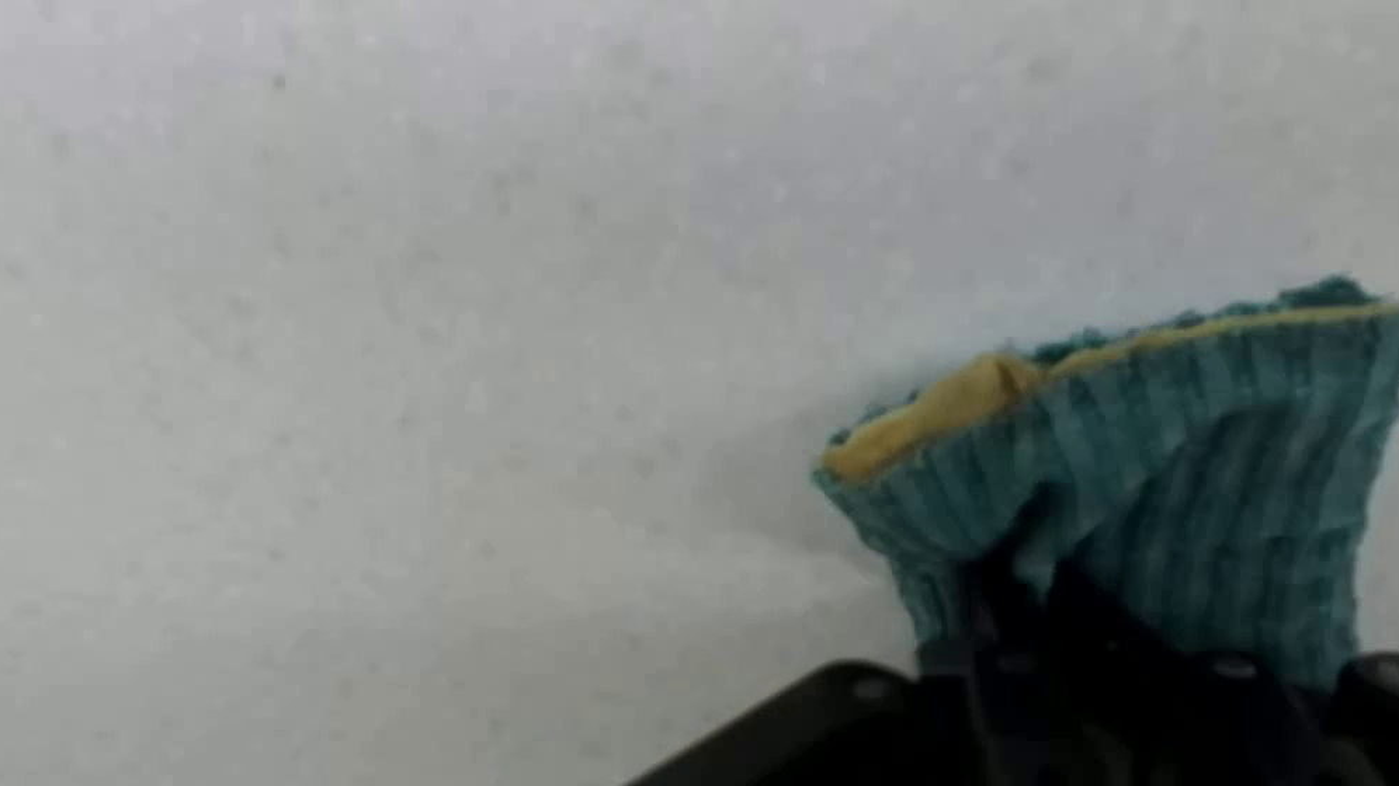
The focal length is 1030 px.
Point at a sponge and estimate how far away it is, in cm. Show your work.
Pixel: (1255, 477)
Endpoints: (842, 428), (1373, 488)
Span in pixels = √((1373 - 842)² + (488 - 428)²) = 534 px
Real span ≈ 7.5 cm
Depth = focal length · real span / span in pixels = 1030 · 7.5 / 534 = 14.5 cm
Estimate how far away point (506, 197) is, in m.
0.153
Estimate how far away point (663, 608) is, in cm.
18.5
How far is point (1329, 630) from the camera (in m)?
0.151
